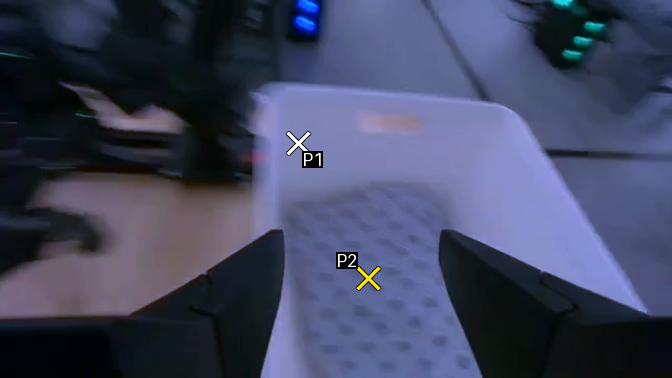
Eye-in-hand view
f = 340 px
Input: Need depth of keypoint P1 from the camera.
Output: around 15.6 in
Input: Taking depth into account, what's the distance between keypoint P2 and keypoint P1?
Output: around 7.0 in
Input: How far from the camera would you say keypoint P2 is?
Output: around 15.9 in
